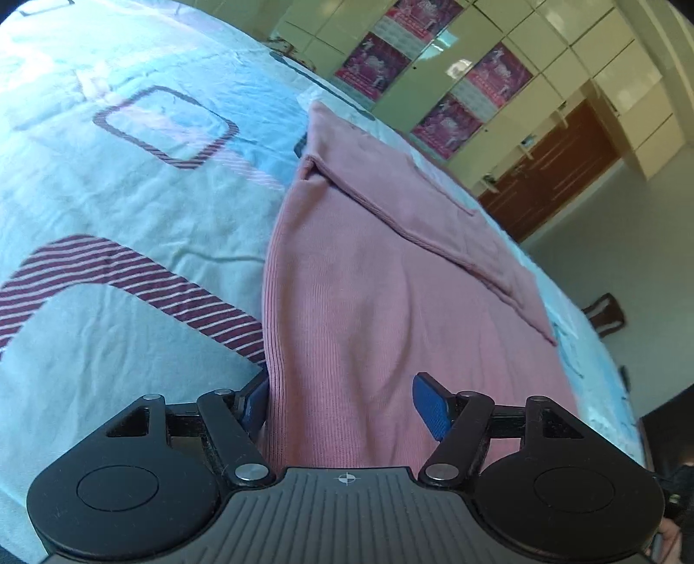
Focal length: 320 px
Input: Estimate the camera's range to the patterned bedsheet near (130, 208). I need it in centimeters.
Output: Roughly 13.6 cm.
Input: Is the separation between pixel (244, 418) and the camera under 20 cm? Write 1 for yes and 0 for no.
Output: 1
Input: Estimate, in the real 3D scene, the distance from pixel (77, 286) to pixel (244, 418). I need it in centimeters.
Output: Roughly 9.0 cm.
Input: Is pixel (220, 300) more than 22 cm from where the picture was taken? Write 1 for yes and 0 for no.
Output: 0
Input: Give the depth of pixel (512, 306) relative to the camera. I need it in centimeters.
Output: Roughly 40.4 cm.
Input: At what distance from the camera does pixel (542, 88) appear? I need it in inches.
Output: Roughly 73.0 in.
